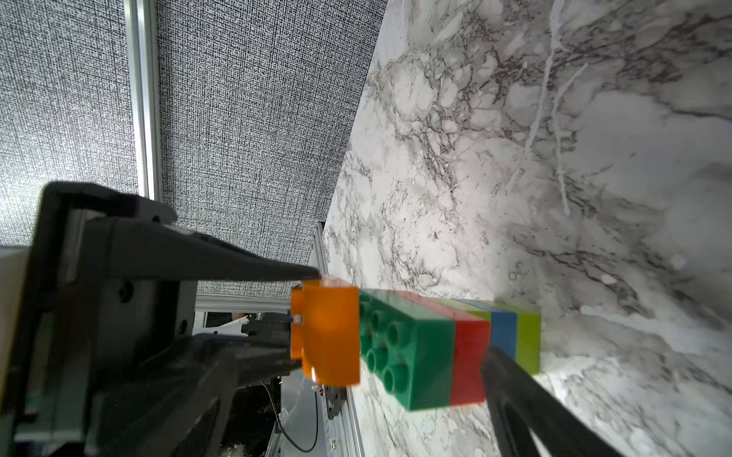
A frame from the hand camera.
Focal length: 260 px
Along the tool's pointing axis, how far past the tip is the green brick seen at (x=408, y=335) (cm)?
1.0 cm
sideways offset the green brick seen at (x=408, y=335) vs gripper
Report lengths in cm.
right 2.0 cm
